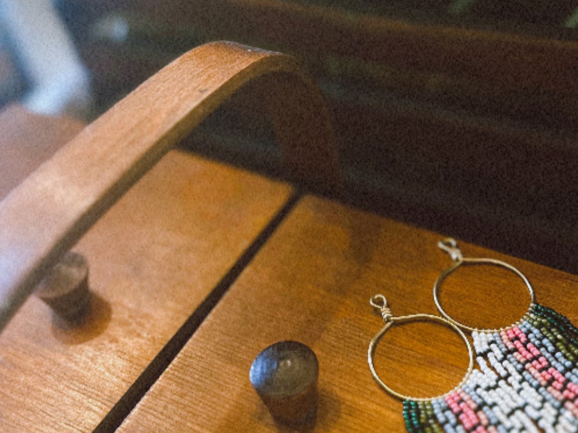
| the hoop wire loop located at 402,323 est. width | 0.029 metres. |
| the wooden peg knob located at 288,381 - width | 0.019 metres. |
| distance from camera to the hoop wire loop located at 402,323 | 0.293 metres. |
